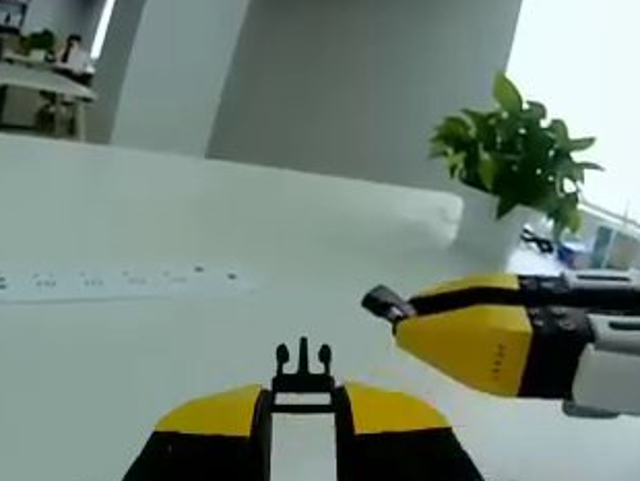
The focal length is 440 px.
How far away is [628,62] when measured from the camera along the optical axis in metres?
1.749

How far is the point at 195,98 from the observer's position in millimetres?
2496

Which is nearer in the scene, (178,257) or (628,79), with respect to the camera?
(178,257)

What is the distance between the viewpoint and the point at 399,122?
2.746 metres

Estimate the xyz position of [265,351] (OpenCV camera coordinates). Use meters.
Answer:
(-0.041, 0.087, 0.330)

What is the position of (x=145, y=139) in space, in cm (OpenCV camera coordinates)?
(-101.2, -57.1, 234.2)

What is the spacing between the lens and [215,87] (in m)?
2.574

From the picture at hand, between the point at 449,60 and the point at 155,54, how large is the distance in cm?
178.4

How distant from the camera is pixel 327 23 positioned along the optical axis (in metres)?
3.144

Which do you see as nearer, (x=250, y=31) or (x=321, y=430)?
(x=321, y=430)

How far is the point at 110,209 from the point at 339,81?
2837 mm

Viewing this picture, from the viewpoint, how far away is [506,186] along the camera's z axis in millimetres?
779

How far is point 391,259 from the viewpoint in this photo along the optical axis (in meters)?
0.681

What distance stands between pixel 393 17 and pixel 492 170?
7.976 ft

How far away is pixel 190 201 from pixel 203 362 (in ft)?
1.303

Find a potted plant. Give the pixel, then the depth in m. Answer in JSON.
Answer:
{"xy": [515, 153], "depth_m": 0.788}

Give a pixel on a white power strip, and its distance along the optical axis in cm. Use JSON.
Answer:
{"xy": [98, 279], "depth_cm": 33.5}

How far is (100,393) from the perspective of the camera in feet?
0.722

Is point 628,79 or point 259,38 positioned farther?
point 259,38
